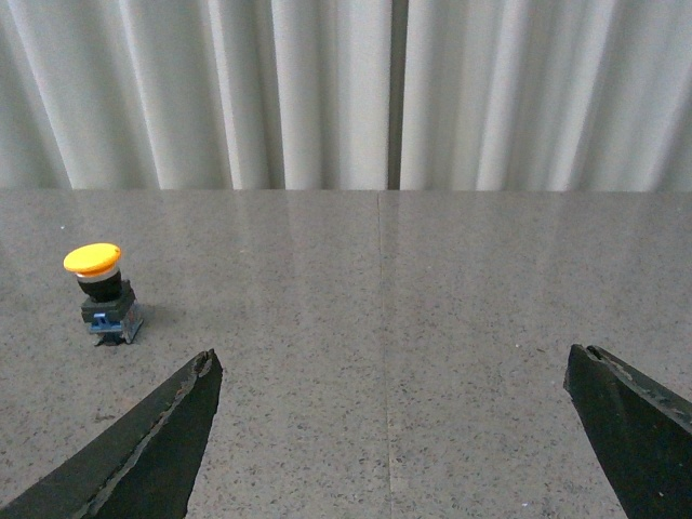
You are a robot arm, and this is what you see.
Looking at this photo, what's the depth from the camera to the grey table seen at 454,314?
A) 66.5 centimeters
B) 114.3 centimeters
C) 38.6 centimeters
C

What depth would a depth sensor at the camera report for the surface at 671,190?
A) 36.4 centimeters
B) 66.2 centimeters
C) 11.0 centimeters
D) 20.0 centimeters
B

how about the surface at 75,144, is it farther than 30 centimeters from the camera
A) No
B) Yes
B

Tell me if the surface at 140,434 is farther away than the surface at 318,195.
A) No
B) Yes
A

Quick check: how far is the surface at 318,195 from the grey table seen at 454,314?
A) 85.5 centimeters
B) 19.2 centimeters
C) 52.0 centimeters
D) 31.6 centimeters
D

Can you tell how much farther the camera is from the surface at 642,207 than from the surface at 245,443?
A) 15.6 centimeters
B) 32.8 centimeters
B

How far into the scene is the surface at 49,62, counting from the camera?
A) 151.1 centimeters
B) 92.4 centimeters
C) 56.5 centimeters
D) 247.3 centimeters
C

